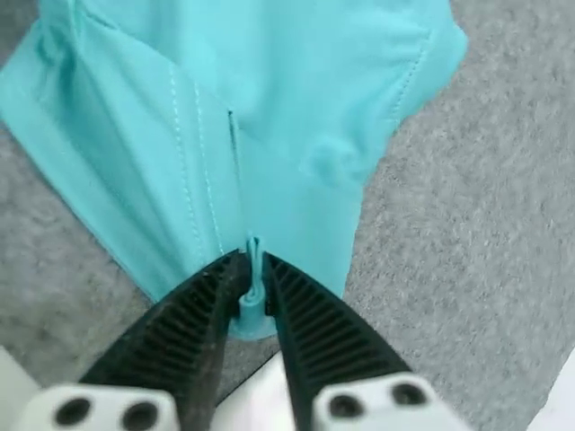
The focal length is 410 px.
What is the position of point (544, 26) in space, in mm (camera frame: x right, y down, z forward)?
(198, -139, 307)

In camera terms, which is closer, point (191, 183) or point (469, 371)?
point (191, 183)

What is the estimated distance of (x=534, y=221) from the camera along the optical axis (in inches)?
13.66

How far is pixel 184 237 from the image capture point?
0.16 metres

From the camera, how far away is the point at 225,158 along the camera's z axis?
0.16 m

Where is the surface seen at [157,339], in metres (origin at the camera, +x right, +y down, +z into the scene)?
(-0.028, 0.029, 0.093)

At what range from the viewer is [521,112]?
31.1 cm

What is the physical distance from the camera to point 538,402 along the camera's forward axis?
402 millimetres

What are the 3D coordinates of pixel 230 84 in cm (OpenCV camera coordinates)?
(-2.2, -5.3, 17.1)

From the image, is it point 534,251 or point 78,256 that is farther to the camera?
point 534,251

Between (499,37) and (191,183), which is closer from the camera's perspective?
(191,183)

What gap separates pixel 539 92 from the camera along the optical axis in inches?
12.53

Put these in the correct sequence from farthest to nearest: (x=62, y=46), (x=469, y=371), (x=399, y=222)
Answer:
(x=469, y=371)
(x=399, y=222)
(x=62, y=46)

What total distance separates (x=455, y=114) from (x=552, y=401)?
0.33 metres

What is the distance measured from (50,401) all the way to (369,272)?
0.21 metres

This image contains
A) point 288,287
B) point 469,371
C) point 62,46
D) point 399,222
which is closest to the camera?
point 288,287

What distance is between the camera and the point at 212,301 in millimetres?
110

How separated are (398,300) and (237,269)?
183 millimetres

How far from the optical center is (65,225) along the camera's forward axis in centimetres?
16.2

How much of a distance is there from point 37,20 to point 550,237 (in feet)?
1.32

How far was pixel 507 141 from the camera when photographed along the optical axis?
308 mm

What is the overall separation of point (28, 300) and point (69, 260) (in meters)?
0.02

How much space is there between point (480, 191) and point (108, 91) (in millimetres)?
260
